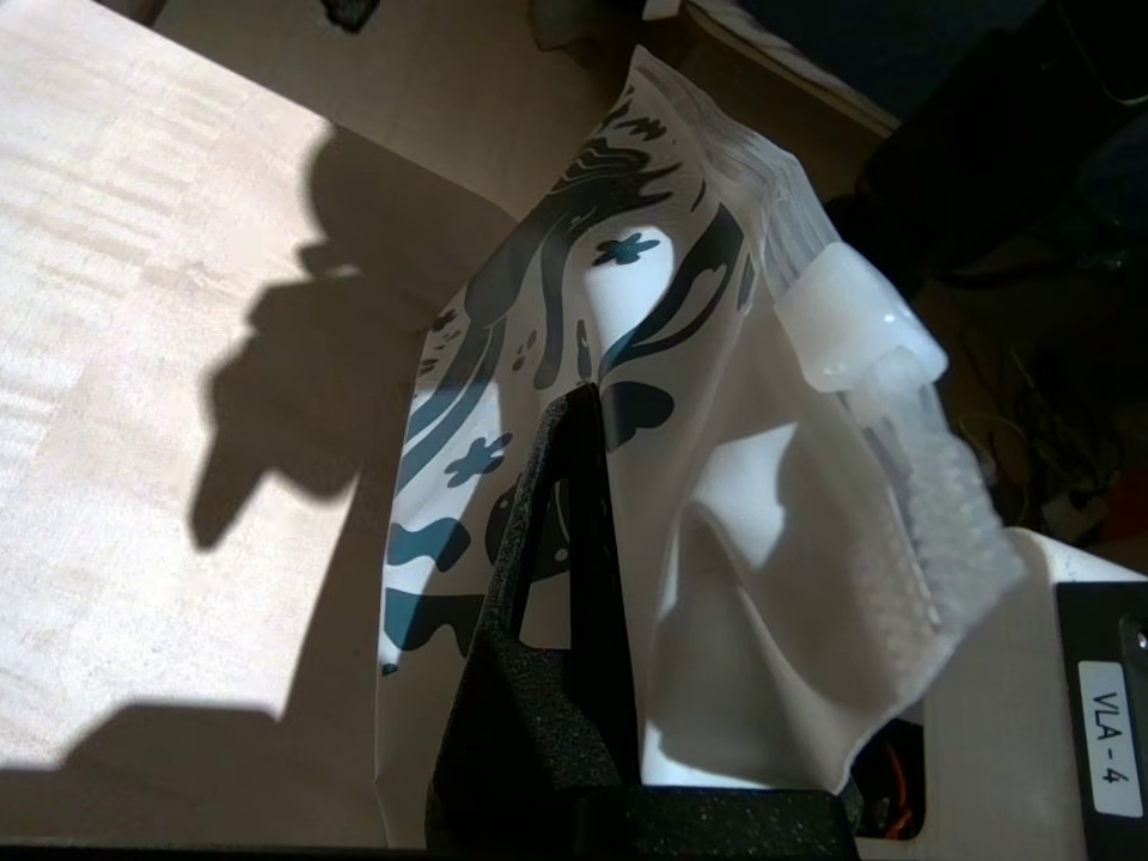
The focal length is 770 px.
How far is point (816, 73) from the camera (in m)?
1.206
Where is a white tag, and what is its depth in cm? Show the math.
Pixel: (1104, 695)
Edges: (1100, 661), (1119, 816)
Size in pixels = √((1119 - 1100)² + (816 - 661)²) = 156 px
True size ≈ 4.0 cm
Distance from the camera = focal length × true size / size in pixels = 770 × 4.0 / 156 = 19.7 cm
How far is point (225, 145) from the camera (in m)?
0.260
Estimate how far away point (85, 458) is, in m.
0.209
